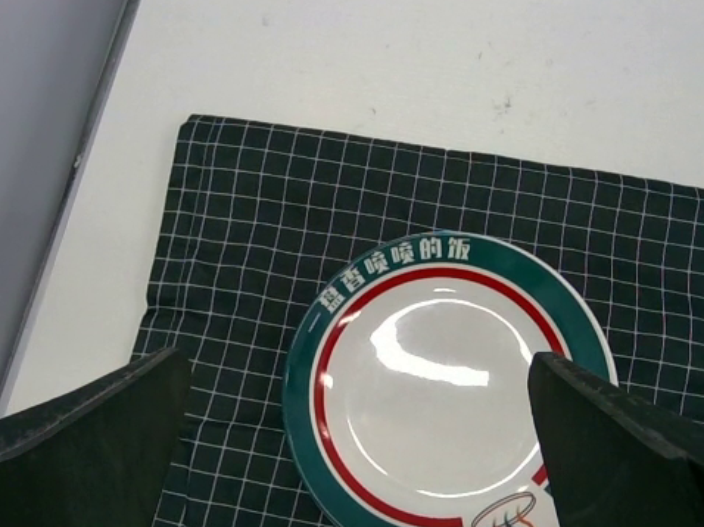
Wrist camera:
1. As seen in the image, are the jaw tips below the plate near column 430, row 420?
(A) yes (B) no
(B) no
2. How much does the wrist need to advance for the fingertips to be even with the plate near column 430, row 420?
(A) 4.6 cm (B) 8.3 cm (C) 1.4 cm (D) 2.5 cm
(B) 8.3 cm
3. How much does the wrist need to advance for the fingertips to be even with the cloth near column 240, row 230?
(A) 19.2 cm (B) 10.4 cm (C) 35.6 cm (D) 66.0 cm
(A) 19.2 cm
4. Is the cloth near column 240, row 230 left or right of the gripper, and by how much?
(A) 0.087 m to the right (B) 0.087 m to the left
(B) 0.087 m to the left
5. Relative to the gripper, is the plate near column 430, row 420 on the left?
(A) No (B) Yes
(A) No
